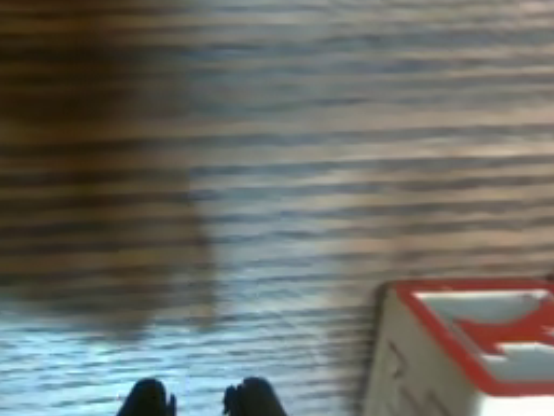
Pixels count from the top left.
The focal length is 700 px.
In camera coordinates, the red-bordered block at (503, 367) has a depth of 9.7 centimeters.
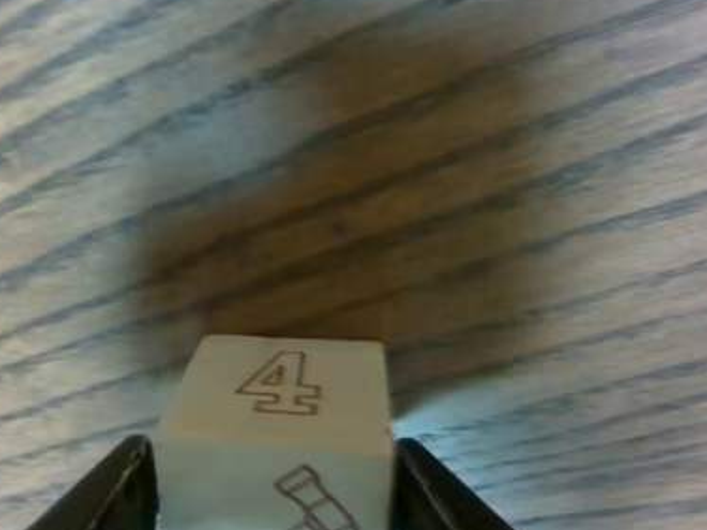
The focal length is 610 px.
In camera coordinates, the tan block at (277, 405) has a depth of 8.7 centimeters.
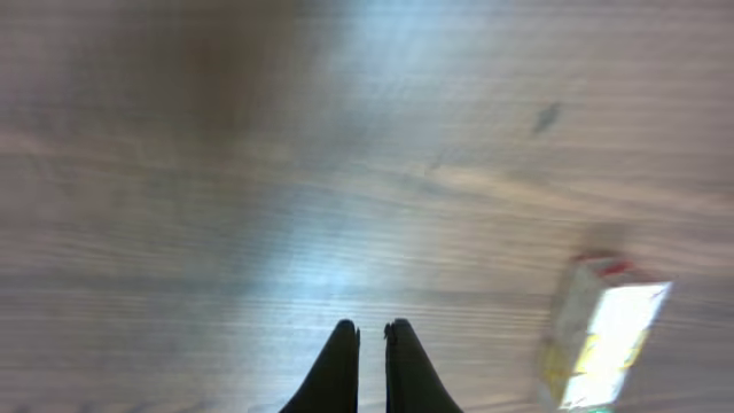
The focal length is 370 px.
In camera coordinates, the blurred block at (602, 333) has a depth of 20.4 centimeters.
